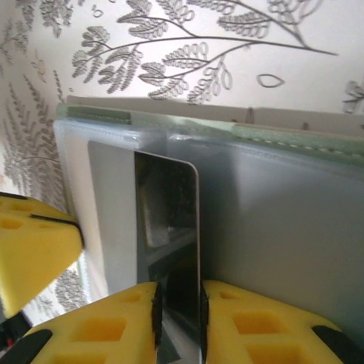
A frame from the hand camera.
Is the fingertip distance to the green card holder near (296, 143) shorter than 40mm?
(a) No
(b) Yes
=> a
